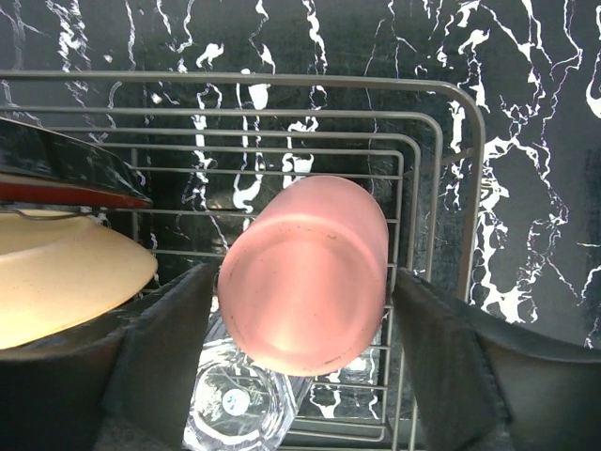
Q: Is the fingertip distance to the salmon-pink cup shorter than 1 centimetre?
a) Yes
b) No
A: b)
Q: Would a move to the left bring the gripper in line with the cream-yellow plate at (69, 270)?
a) No
b) Yes
A: b)
